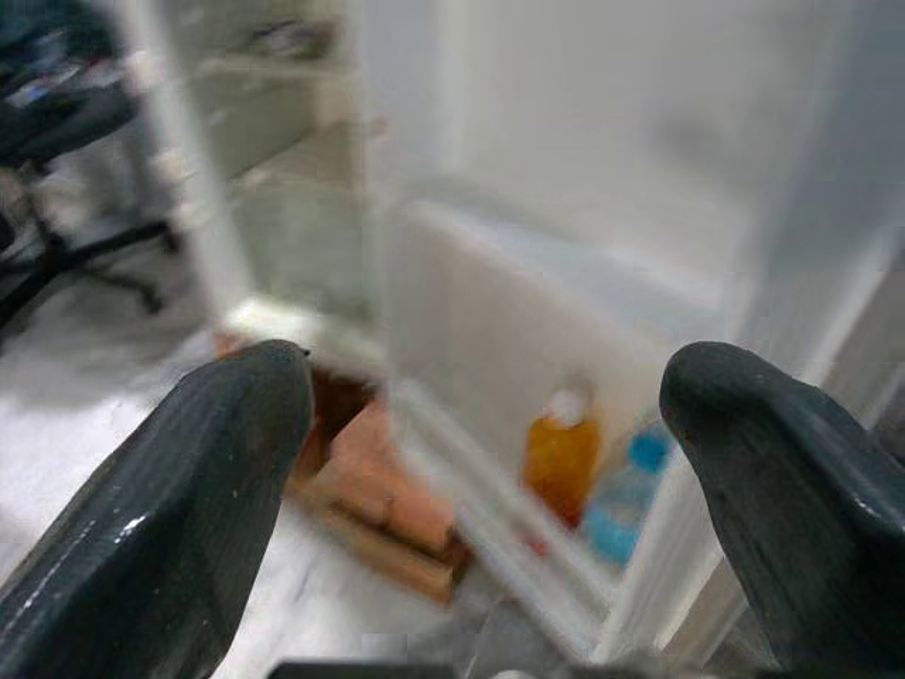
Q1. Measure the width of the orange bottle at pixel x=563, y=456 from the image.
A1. It's about 6.6 cm across.

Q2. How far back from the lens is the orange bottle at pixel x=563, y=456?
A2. Its depth is about 51.5 cm.

